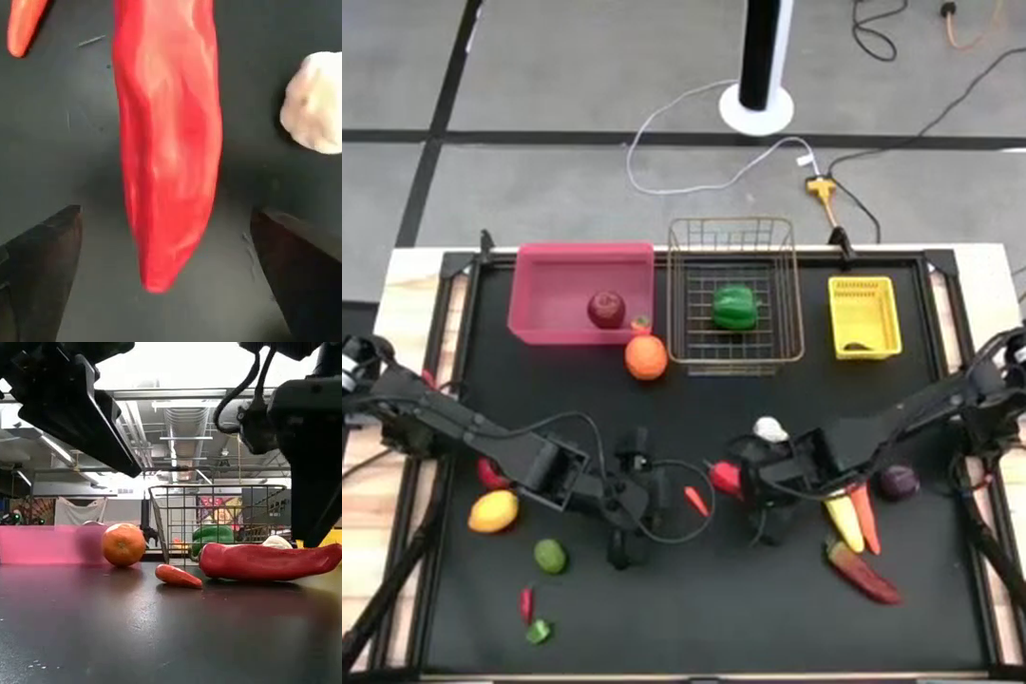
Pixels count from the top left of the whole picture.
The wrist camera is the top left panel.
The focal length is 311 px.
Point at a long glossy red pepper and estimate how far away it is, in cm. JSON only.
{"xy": [166, 143], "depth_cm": 11.0}
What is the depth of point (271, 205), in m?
0.138
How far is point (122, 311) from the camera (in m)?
0.152
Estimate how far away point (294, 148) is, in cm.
13.4
